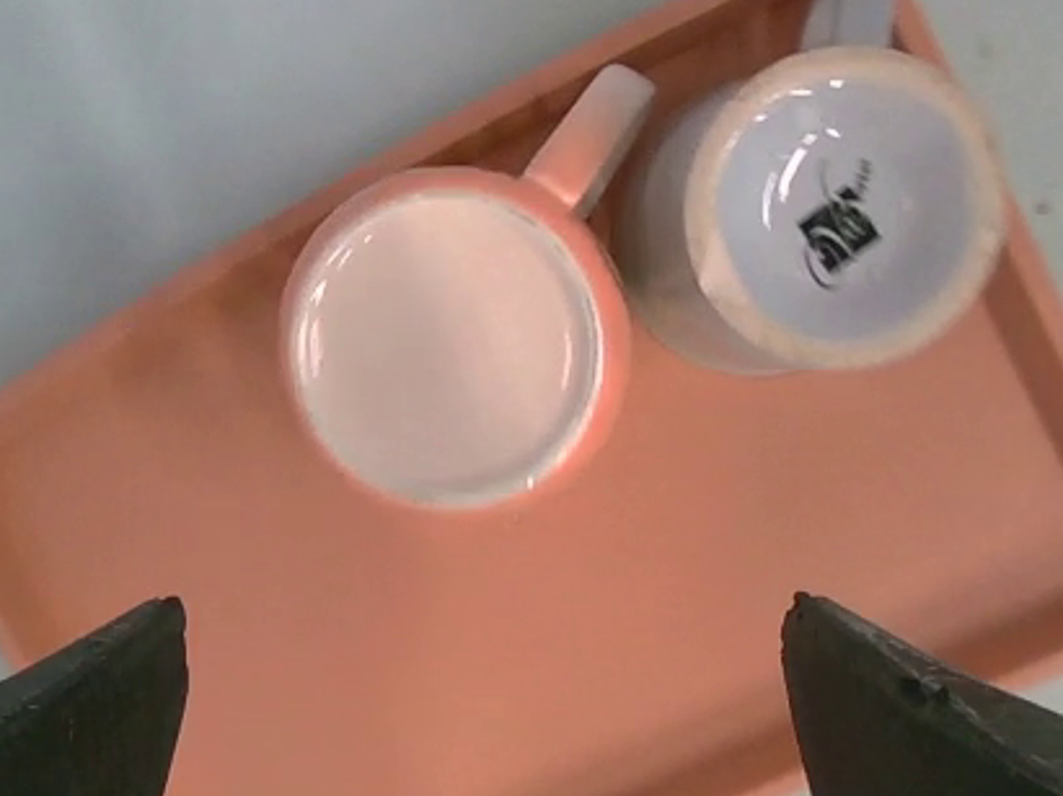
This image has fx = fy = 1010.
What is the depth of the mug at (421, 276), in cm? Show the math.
Physical size ≈ 7.4 cm
Opposite edges: (297, 265), (621, 296)
Size in the image = √((621 - 297)² + (296 - 265)²) = 325 px
Distance = focal length × physical size / size in the image = 1010 × 7.4 / 325 = 23.0 cm
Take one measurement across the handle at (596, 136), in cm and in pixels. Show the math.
Physical size ≈ 1.9 cm
Opposite edges: (566, 114), (625, 157)
Size in the image = √((625 - 566)² + (157 - 114)²) = 73 px
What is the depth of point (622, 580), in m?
0.324
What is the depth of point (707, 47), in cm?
29.7
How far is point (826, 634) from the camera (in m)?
0.129
